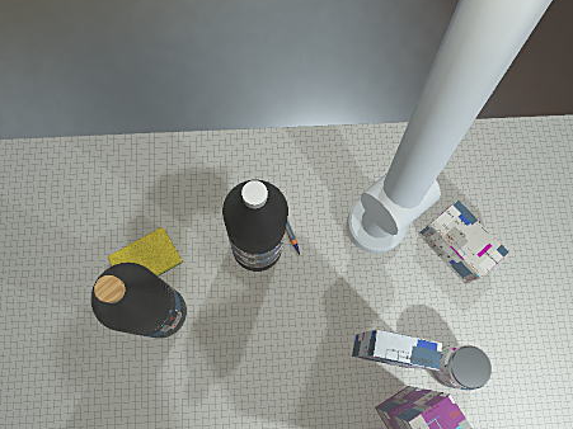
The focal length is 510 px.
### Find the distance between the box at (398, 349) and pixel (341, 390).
As the crow flies, the box at (398, 349) to pixel (341, 390) is 19.2 cm.

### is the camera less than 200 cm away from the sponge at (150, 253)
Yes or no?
Yes

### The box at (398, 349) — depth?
In camera coordinates, the box at (398, 349) has a depth of 70.2 cm.

